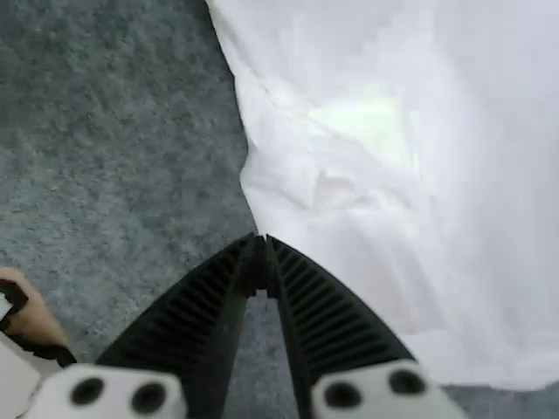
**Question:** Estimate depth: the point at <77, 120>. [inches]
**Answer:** Close to 6.5 in.

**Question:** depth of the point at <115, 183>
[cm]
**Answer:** The camera is 17.8 cm from the point at <115, 183>.

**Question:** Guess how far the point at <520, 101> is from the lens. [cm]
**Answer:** About 14.1 cm.

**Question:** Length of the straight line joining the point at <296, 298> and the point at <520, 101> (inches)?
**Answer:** It's about 4.3 in.

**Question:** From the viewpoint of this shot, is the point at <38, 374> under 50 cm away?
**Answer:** Yes.

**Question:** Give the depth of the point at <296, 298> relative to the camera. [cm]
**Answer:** 10.4 cm, roughly.

